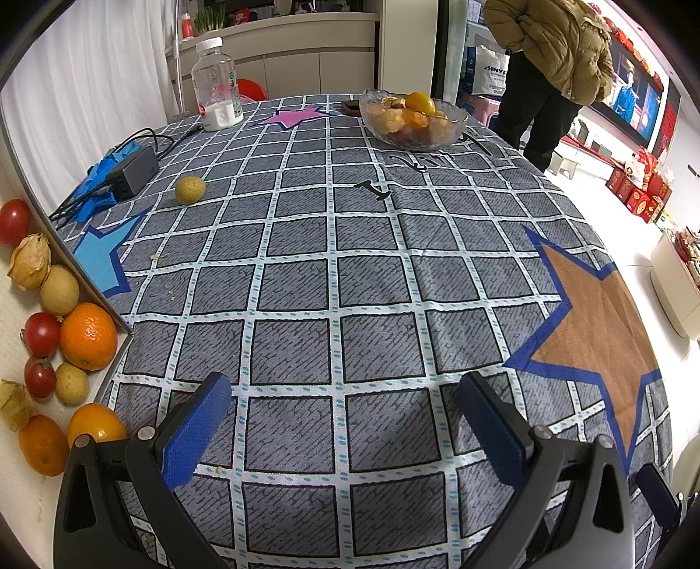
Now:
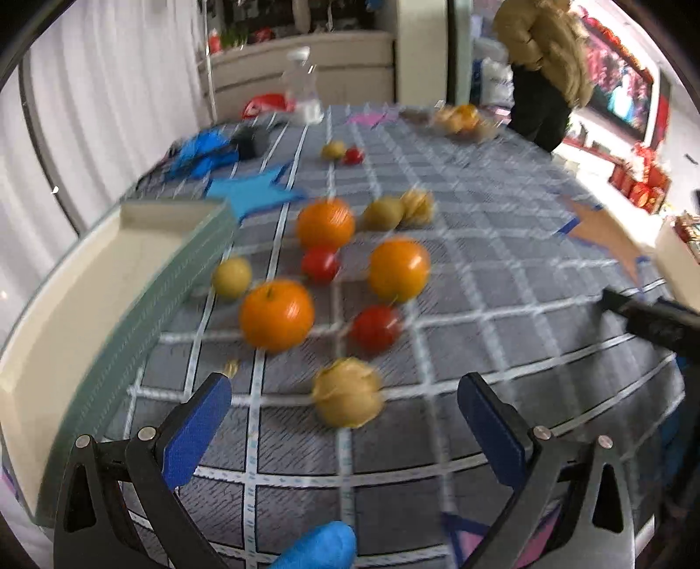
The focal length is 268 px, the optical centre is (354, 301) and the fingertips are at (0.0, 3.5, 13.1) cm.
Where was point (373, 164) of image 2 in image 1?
[231, 200]
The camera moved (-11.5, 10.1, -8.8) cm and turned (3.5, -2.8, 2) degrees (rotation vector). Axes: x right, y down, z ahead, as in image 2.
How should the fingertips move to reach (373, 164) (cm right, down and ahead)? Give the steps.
Same point in image 1: (231, 200)
Lens distortion: too large to triangulate
Depth by eye ~ 29.0 cm
Right of the camera ~ 2.3 cm
Down from the camera ~ -16.3 cm
Offset = (right, down, depth) - fingertips = (2.3, -16.3, 29.0) - (0.0, 3.5, 13.1) = (2.3, -19.8, 15.9) cm
Is that point where the fingertips would close? no
